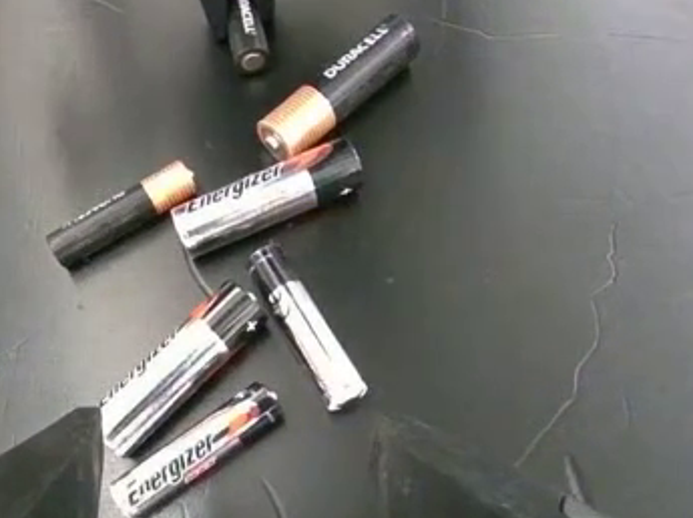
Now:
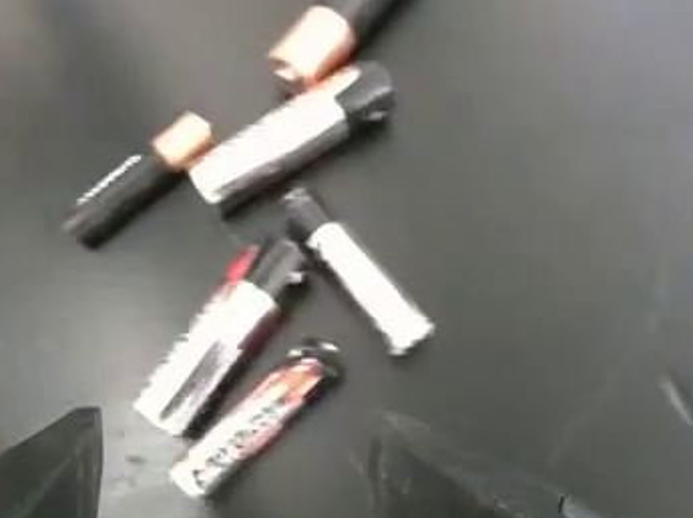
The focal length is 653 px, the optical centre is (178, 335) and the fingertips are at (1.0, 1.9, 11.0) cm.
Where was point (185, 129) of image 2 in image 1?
[173, 176]
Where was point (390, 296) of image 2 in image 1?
[333, 356]
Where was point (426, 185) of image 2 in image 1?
[381, 260]
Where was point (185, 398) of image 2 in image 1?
[134, 421]
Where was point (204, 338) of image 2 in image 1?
[160, 369]
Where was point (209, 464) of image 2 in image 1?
[145, 486]
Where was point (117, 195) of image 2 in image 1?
[101, 226]
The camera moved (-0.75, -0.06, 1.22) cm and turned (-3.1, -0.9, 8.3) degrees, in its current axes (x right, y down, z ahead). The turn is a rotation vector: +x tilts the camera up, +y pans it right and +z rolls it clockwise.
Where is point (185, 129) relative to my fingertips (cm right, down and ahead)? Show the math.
Same point in image 1: (173, 176)
Lens distortion: small
Without the rotation = (173, 176) rotated by (3.1, 0.9, -8.3) degrees = (157, 140)
Shift in x = 157 - 185 = -28 px
Pixels from centre = 157 - 178 = -21 px
Depth = (focal length * move right - pixels from centre * move ahead) / shift = (653 * (-0.75) - (-21) * 1.22) / (-28) = (-489.75 - (-25.62)) / (-28) = -464.13 / (-28) = 16.6 cm
Right of the camera = (x - centre x) * depth / focal length = (185 - 178) * 16.6 / 653 = 0.2 cm
Down from the camera = (y - centre y) * depth / focal length = (129 - 335) * 16.6 / 653 = -5.2 cm
From the fingertips = (right, down, depth) - fingertips = (0.2, -5.2, 16.6) - (1.0, 1.9, 11.0) = (-0.8, -7.1, 5.6) cm
Between the fingers? no
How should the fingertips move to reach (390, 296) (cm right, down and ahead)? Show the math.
Same point in image 1: (333, 356)
Lens distortion: small
Without the rotation = (333, 356) rotated by (3.1, 0.9, -8.3) degrees = (343, 297)
Shift in x = 343 - 390 = -47 px
Pixels from centre = 343 - 178 = 165 px
Depth = (focal length * move right - pixels from centre * move ahead) / shift = (653 * (-0.75) - 165 * 1.22) / (-47) = (-489.75 - 201.3) / (-47) = -691.05 / (-47) = 14.7 cm
Right of the camera = (x - centre x) * depth / focal length = (390 - 178) * 14.7 / 653 = 4.8 cm
Down from the camera = (y - centre y) * depth / focal length = (296 - 335) * 14.7 / 653 = -0.9 cm
From the fingertips = (right, down, depth) - fingertips = (4.8, -0.9, 14.7) - (1.0, 1.9, 11.0) = (3.8, -2.8, 3.7) cm
Between the fingers? no
